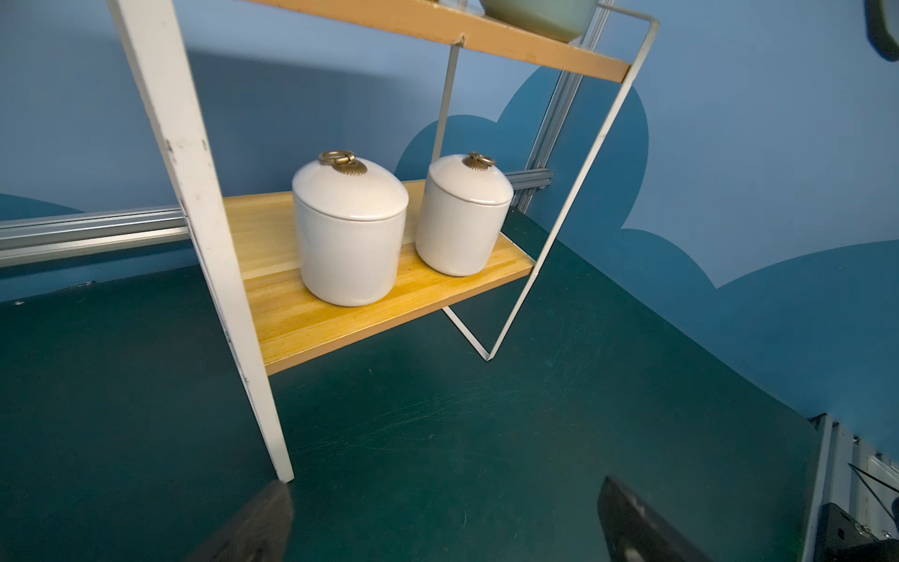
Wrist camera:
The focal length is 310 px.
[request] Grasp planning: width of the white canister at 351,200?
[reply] 0.070 metres wide.
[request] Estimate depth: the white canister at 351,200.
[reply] The camera is 0.187 metres from the white canister at 351,200.
